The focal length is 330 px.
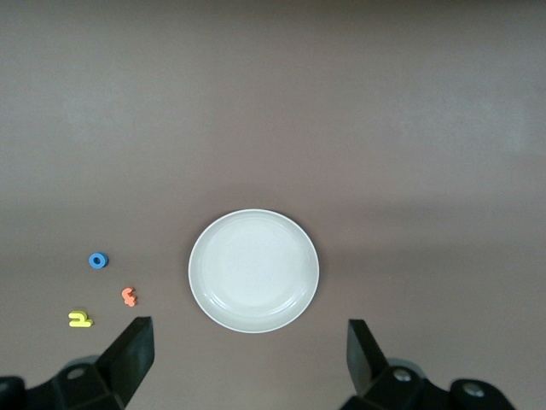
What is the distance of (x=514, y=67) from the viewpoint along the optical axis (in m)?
0.481

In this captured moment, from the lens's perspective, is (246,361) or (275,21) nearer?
(275,21)

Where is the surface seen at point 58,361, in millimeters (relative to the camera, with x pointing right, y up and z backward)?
(-360, -258, -543)

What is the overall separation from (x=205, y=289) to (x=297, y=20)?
0.421 meters

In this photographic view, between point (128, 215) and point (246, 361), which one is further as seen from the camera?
point (246, 361)

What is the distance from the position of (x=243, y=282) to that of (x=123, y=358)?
411 mm

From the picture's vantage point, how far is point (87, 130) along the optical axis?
479mm

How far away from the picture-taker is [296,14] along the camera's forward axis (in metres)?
0.460

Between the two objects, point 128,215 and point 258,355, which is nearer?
point 128,215

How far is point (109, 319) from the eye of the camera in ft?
1.748

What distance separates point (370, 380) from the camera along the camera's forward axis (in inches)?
4.46

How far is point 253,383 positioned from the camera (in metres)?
0.560

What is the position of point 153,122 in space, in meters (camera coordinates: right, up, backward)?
(-0.178, 0.122, -0.480)

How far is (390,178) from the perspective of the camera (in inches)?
19.86

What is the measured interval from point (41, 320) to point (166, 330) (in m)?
0.202

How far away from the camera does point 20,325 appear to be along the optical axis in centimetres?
52.9

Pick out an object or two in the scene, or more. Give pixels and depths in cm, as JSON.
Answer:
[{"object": "beige plate", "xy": [254, 270], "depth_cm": 52.3}]

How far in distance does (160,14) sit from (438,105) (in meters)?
0.419
